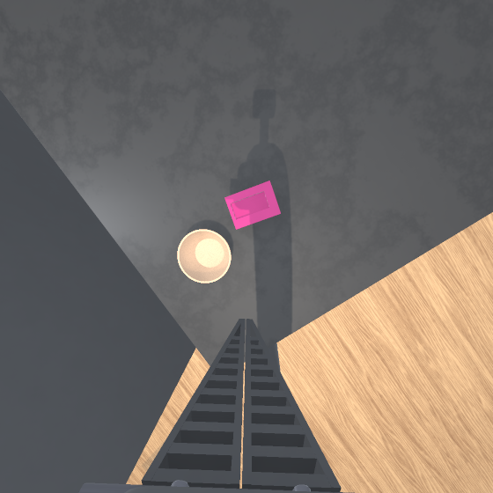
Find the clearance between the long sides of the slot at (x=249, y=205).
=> 3.1 centimetres
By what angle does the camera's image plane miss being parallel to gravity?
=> 82 deg
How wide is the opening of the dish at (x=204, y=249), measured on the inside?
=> 10.5 centimetres
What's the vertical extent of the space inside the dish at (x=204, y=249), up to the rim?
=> 4.5 centimetres
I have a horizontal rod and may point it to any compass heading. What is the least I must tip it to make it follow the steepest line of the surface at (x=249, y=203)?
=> 0 deg
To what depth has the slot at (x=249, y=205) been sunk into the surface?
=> 0.7 centimetres
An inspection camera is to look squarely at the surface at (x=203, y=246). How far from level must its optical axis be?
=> 89 deg
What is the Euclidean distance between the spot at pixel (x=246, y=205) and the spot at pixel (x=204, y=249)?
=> 15.0 centimetres
